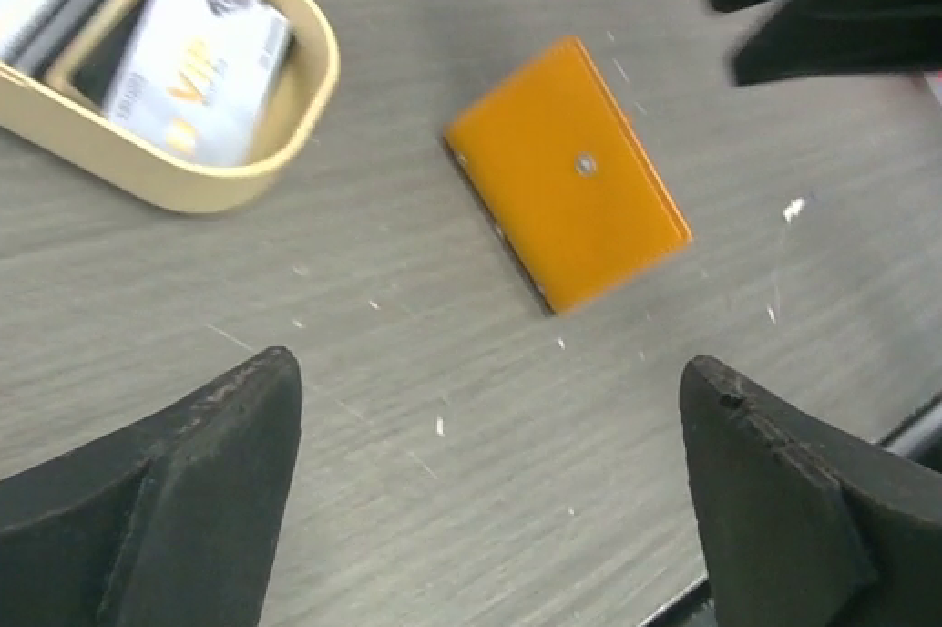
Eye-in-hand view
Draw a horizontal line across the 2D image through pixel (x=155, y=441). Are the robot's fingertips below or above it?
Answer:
In the 2D image, the robot's fingertips are above pixel (x=155, y=441).
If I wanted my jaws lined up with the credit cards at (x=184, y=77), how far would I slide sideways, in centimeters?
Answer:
It's 11.0 centimeters to the left.
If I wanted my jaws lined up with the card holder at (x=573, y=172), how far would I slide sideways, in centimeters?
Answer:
It's 3.4 centimeters to the right.
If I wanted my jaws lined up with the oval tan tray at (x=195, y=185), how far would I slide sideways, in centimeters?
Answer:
It's 10.4 centimeters to the left.
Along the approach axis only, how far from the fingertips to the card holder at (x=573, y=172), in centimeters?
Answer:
I'd say 17.4 centimeters.
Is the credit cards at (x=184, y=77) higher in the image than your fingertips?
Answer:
Yes.
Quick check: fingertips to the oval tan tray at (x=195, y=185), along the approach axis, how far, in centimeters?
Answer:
Around 11.8 centimeters forward.
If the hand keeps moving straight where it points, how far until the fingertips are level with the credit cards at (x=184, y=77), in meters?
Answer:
That'd be 0.150 meters.
